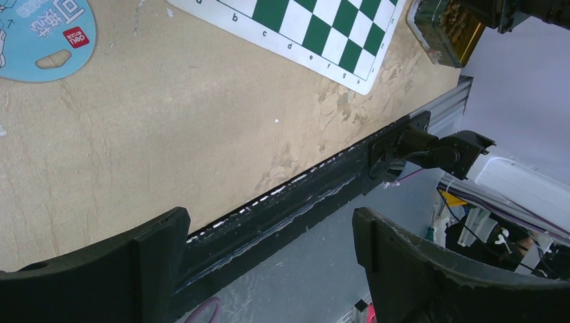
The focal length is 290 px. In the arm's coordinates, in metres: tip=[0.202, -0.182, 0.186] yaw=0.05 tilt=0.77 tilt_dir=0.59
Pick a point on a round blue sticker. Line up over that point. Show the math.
Round blue sticker: at (46, 26)
Where the gripper would land: (158, 125)
Gap right in the image ≈ -0.060 m
Gap up in the image ≈ 0.084 m
Image right, in the arm's axes = (cos(yaw), sin(yaw)) = (cos(0.05), sin(0.05)) = (0.999, 0.050)
Image up, in the arm's axes = (-sin(yaw), cos(yaw)) = (-0.050, 0.999)
Move = gap right × image right + gap up × image up = -0.060 × (0.999, 0.050) + 0.084 × (-0.050, 0.999) = (-0.064, 0.081) m
New position = tip + move = (0.202, -0.182) + (-0.064, 0.081) = (0.138, -0.101) m
Length of the move = √((-0.064)² + 0.081²) = 0.103 m
Lined up before moving (within 0.02 m)? 0.103 ≥ 0.02, so no
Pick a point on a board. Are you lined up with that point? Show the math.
Board: at (329, 33)
Where the gripper would land: (158, 125)
Gap right in the image ≈ 0.220 m
Gap up in the image ≈ 0.073 m
Image right, in the arm's axes = (cos(yaw), sin(yaw)) = (cos(0.05), sin(0.05)) = (0.999, 0.050)
Image up, in the arm's axes = (-sin(yaw), cos(yaw)) = (-0.050, 0.999)
Move = gap right × image right + gap up × image up = 0.220 × (0.999, 0.050) + 0.073 × (-0.050, 0.999) = (0.216, 0.084) m
New position = tip + move = (0.202, -0.182) + (0.216, 0.084) = (0.418, -0.098) m
Length of the move = √(0.216² + 0.084²) = 0.232 m
Lined up (within 0.02 m)? 0.232 ≥ 0.02, so no
